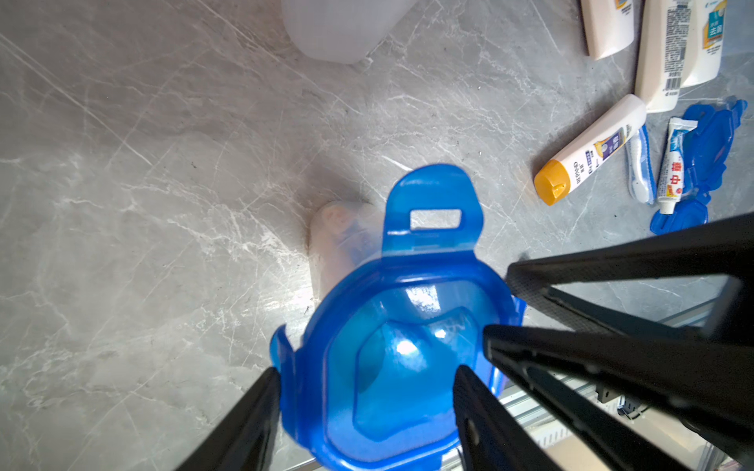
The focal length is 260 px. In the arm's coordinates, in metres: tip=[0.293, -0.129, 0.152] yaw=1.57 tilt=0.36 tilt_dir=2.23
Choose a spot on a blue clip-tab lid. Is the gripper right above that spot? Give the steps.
Blue clip-tab lid: pixel (392, 318)
Spot straight below the gripper: (369, 380)
Error right in the picture ≈ 0.005 m
Error up in the picture ≈ 0.027 m
Picture right, in the arm's axes = (cos(yaw), sin(yaw)) = (cos(1.57), sin(1.57)) = (0.001, 1.000)
Picture up, in the arm's axes = (-sin(yaw), cos(yaw)) = (-1.000, 0.001)
Move = error right · picture right + error up · picture up = 0.005 · (0.001, 1.000) + 0.027 · (-1.000, 0.001) = (-0.027, 0.005) m
New position = tip + move = (0.293, -0.129) + (-0.027, 0.005) = (0.266, -0.124) m
Length of the move = √((-0.027)² + 0.005²) = 0.027 m
Lined up (within 0.02 m)? 0.027 ≥ 0.02, so no
